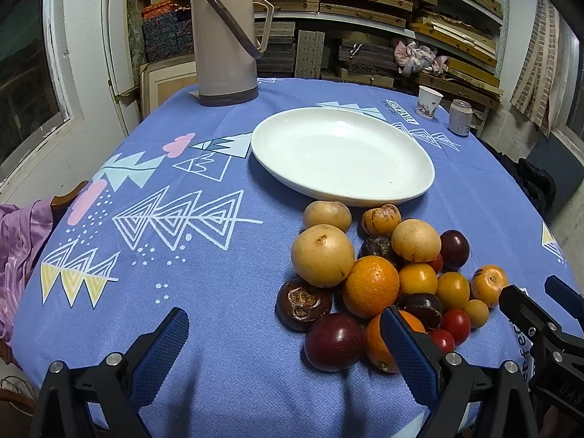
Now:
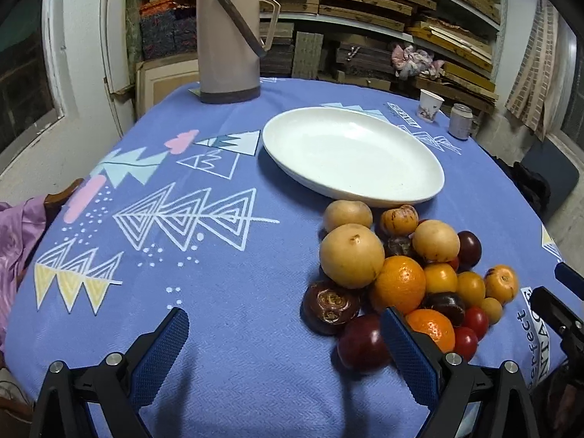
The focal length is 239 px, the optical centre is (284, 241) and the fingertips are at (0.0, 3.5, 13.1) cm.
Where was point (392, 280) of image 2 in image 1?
[362, 280]
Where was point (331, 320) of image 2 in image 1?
[300, 317]
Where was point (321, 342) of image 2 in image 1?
[292, 338]
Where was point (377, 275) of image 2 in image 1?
[347, 275]
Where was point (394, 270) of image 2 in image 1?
[364, 270]
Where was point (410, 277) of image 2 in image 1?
[380, 277]
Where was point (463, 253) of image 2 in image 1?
[448, 253]
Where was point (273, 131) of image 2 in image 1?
[262, 133]
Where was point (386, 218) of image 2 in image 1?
[366, 217]
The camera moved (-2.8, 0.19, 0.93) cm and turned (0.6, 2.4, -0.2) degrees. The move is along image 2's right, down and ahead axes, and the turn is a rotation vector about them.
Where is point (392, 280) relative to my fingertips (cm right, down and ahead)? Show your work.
Match in image 1: (362, 280)
Lens distortion: too large to triangulate
Estimated depth ≈ 15.2 cm
Right of the camera ≈ 7.5 cm
Down from the camera ≈ 2.7 cm
Offset = (right, down, depth) - fingertips = (7.5, 2.7, 15.2) - (0.0, 3.5, 13.1) = (7.5, -0.8, 2.1) cm
Would closing now pinch that exact spot? no
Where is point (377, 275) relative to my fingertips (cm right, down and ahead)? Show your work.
Match in image 1: (347, 275)
Lens distortion: too large to triangulate
Estimated depth ≈ 15.4 cm
Right of the camera ≈ 6.4 cm
Down from the camera ≈ 2.3 cm
Offset = (right, down, depth) - fingertips = (6.4, 2.3, 15.4) - (0.0, 3.5, 13.1) = (6.4, -1.2, 2.3) cm
Would closing now pinch that exact spot? no
